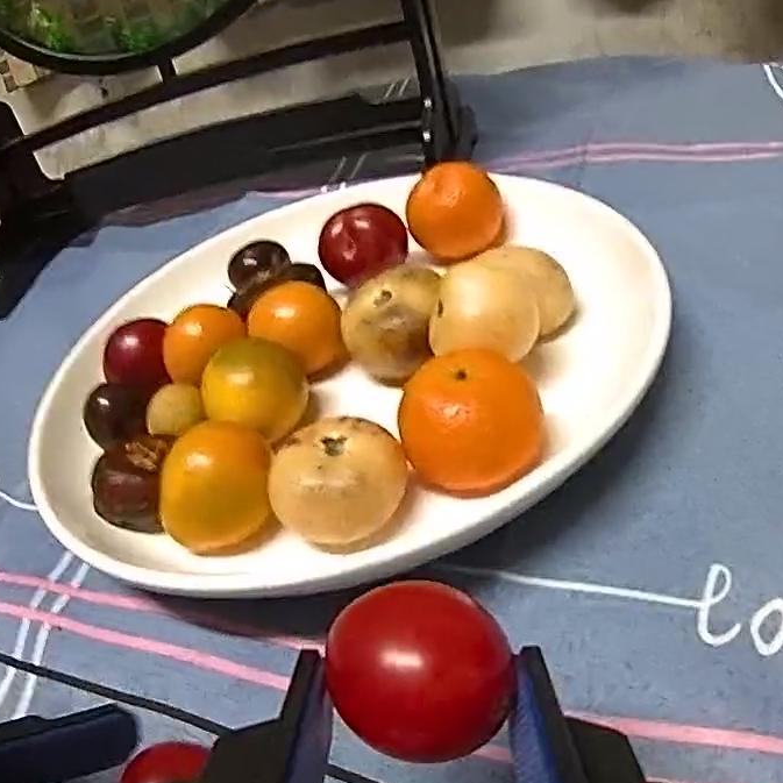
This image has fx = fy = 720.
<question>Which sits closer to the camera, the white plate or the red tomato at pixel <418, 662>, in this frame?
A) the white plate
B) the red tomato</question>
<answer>B</answer>
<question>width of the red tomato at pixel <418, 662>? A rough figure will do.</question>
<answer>30 mm</answer>
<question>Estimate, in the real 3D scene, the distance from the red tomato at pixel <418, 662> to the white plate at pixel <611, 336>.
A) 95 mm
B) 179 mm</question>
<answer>B</answer>
